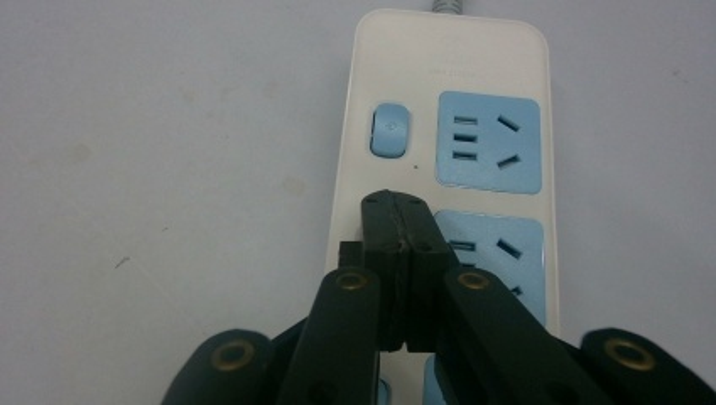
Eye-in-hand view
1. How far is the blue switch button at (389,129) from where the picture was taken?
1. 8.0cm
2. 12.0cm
2
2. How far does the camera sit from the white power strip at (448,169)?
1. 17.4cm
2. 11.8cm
2
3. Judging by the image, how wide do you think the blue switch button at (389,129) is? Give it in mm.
12mm
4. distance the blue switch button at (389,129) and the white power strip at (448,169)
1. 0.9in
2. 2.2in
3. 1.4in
1
